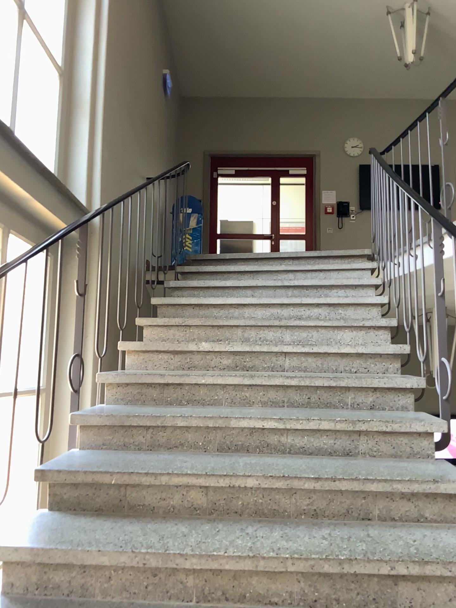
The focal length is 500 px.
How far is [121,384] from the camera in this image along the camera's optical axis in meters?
2.59

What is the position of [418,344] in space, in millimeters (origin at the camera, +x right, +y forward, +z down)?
(958, 2533, 236)

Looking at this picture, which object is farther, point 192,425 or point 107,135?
point 107,135

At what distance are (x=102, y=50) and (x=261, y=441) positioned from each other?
2.90 meters

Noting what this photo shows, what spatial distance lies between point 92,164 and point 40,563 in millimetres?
2581

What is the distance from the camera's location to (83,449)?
2.22m

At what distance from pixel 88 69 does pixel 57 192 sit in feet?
4.17

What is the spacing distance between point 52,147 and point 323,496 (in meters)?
2.54

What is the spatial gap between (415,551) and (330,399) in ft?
3.09

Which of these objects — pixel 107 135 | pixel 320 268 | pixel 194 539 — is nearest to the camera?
pixel 194 539

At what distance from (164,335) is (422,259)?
157 cm

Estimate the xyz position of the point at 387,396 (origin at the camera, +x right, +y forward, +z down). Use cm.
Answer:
(76, 241, 47)

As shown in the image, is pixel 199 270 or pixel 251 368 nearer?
pixel 251 368

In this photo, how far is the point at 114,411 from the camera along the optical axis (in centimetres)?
229

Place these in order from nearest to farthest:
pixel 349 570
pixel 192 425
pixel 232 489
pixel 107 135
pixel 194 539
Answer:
pixel 349 570, pixel 194 539, pixel 232 489, pixel 192 425, pixel 107 135

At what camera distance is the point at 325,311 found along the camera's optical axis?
10.4ft

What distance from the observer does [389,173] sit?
372cm

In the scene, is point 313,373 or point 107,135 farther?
point 107,135

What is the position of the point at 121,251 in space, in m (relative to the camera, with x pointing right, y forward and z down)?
(-0.67, 3.21, -0.29)

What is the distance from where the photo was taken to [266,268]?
4.16 meters

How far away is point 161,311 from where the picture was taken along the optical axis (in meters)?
3.33

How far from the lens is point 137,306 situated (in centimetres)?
416

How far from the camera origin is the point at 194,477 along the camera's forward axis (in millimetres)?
1848
